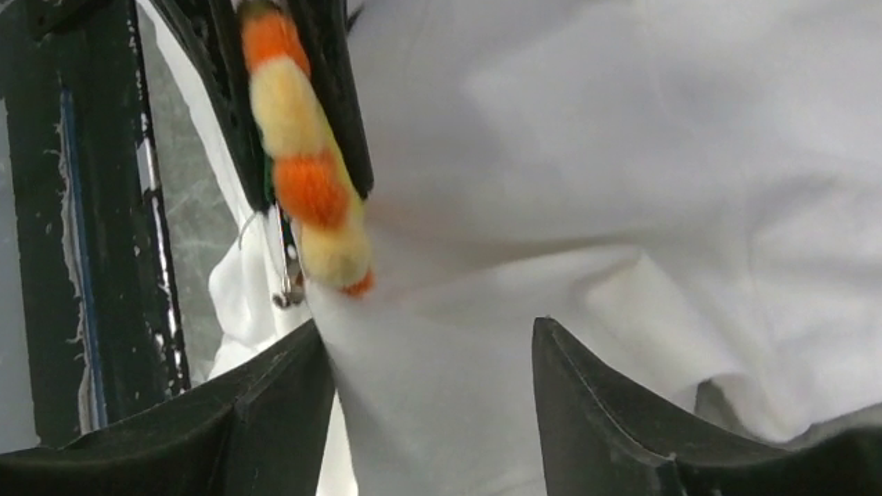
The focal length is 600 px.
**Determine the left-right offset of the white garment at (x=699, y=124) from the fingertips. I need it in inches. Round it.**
3 inches to the right, approximately.

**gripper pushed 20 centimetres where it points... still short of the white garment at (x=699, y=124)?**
No

